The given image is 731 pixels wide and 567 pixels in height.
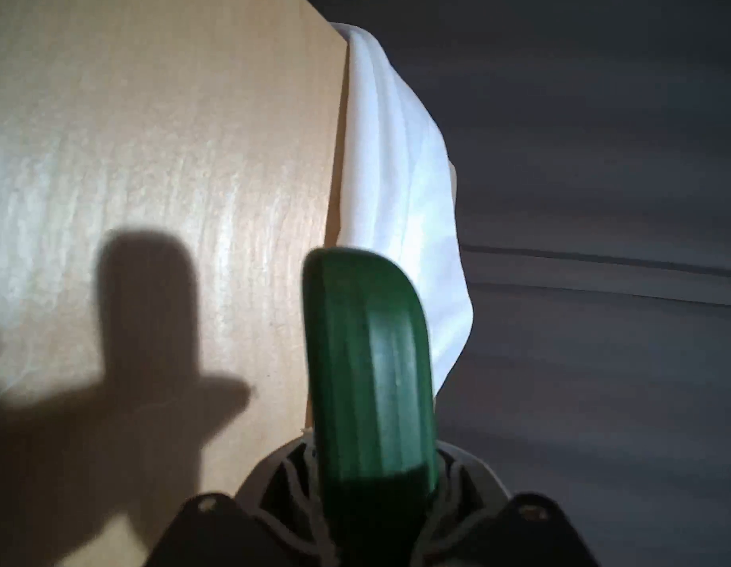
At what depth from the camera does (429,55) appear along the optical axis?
0.952 metres

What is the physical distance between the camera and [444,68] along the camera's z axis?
940mm

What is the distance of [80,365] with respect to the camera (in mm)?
85

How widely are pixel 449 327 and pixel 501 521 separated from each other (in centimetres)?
20.8

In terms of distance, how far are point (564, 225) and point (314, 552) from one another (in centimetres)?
92.3

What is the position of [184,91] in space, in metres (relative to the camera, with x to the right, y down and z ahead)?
(-0.051, -0.054, 0.106)

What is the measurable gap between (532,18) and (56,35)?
3.520 feet

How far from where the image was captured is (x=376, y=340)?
0.074 meters

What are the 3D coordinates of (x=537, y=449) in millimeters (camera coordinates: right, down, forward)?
(432, 414, 900)

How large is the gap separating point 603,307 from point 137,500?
950 mm

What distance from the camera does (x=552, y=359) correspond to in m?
0.883

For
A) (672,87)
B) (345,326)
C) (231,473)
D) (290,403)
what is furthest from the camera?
(672,87)

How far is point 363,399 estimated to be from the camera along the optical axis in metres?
0.073

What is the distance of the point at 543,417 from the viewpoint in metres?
0.894

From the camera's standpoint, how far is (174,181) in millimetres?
107

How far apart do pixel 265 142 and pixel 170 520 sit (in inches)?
5.12

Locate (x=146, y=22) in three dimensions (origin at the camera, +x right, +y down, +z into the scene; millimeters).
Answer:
(-56, -68, 91)

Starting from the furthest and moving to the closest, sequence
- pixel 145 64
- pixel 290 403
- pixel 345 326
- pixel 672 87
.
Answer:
pixel 672 87 > pixel 290 403 > pixel 145 64 > pixel 345 326

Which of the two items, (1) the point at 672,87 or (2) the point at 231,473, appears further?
(1) the point at 672,87

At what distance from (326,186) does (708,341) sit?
0.975m

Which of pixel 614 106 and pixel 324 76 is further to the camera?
pixel 614 106

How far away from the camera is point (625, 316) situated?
2.659 feet

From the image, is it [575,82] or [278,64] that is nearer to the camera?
[278,64]
